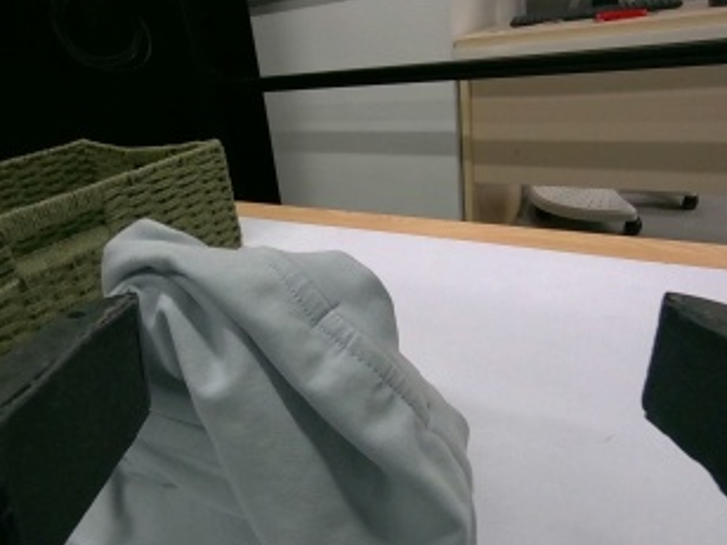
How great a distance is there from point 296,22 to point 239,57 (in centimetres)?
25.7

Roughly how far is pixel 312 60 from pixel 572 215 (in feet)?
3.452

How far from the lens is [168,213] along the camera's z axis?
0.483 m

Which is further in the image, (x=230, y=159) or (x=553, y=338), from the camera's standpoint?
(x=230, y=159)

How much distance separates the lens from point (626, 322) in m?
0.359

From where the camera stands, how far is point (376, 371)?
14.8cm

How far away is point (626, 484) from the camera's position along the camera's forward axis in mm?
244

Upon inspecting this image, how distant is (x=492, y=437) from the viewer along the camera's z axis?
280mm

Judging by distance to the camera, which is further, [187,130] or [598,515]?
[187,130]

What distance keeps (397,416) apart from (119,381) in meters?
0.081

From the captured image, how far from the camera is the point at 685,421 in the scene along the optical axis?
0.081m

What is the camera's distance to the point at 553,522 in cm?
23.1

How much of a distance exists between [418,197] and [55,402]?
1.668 m

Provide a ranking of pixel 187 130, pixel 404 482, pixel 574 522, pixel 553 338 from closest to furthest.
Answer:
pixel 404 482 < pixel 574 522 < pixel 553 338 < pixel 187 130

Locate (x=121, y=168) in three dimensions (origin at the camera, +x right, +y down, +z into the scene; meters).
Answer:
(-0.303, -0.130, 0.633)

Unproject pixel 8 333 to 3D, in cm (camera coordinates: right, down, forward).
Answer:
(-26.7, 4.6, 37.5)

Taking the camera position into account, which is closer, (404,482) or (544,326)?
(404,482)

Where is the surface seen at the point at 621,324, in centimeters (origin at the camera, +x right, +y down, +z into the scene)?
(17.8, 3.6, 35.8)

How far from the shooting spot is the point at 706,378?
0.252 feet

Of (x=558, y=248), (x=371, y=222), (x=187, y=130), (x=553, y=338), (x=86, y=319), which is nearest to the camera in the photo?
(x=86, y=319)

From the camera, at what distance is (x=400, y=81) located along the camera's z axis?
1240mm

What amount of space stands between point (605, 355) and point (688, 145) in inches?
47.15

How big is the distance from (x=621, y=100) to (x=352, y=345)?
55.46 inches
